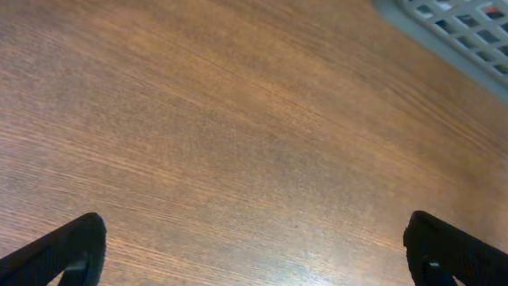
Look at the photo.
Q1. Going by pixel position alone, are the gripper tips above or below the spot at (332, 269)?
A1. above

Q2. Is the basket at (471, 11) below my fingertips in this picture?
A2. no

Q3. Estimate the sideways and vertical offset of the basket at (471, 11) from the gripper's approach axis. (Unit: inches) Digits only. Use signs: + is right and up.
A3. [8.1, 2.0]

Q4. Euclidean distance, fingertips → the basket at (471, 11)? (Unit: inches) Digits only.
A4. 12.6

